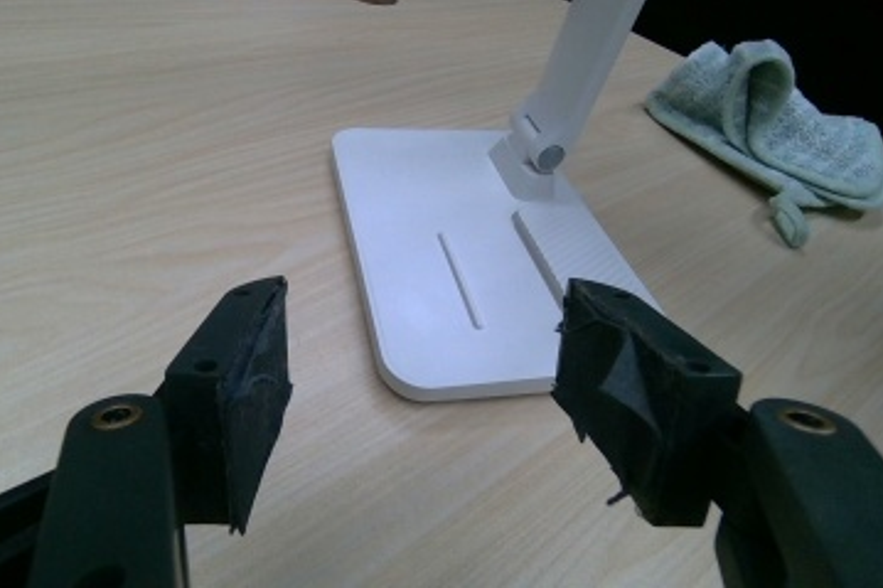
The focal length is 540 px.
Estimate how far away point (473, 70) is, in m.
0.413
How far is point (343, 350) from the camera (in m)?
0.201
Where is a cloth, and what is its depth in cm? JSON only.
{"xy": [726, 102], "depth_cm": 36.0}
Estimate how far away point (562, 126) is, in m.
0.253
